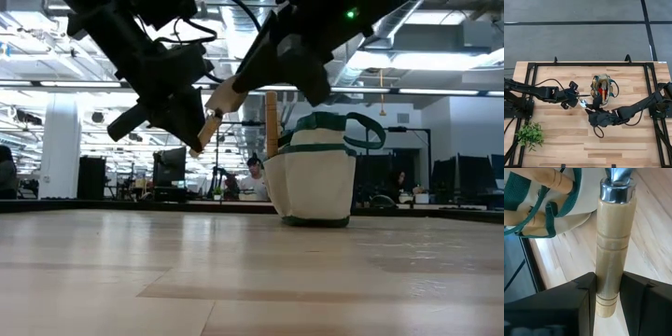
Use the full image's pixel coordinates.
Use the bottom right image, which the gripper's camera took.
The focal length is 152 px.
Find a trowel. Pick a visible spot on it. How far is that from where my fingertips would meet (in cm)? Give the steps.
Where the fingertips would meet: at (605, 279), depth ~ 11.0 cm
Trowel: at (613, 238), depth ~ 7.6 cm
Forward = object depth - fingertip depth = 7.6 - 11.0 = -3.4 cm
Right of the fingertips ~ 0.1 cm
Down from the fingertips ~ -2.7 cm
Distance = sqrt(forward**2 + right**2 + down**2) = sqrt((-3.4)**2 + 0.1**2 + (-2.7)**2) = 4.3 cm
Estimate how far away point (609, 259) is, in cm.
8.5
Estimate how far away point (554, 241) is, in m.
0.344
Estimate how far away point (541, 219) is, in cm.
17.8
